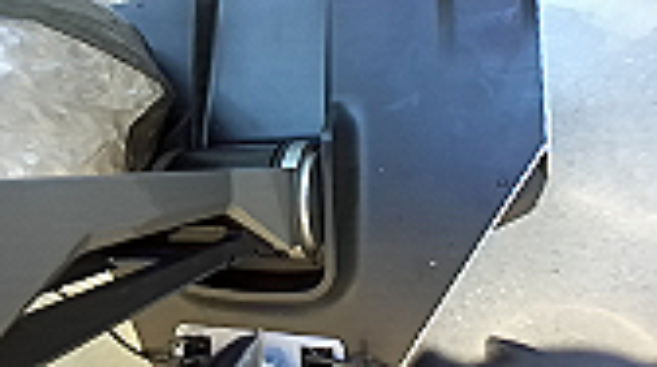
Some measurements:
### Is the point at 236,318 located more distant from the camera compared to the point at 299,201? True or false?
True

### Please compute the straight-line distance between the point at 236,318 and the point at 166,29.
The 3D distance between the point at 236,318 and the point at 166,29 comes to 38.9 cm.

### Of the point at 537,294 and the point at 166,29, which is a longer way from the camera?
Looking at the point at 537,294 and the point at 166,29, the one further back is the point at 537,294.

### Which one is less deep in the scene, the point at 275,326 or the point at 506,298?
Comparing the point at 275,326 with the point at 506,298, the nearer to the camera is the point at 275,326.

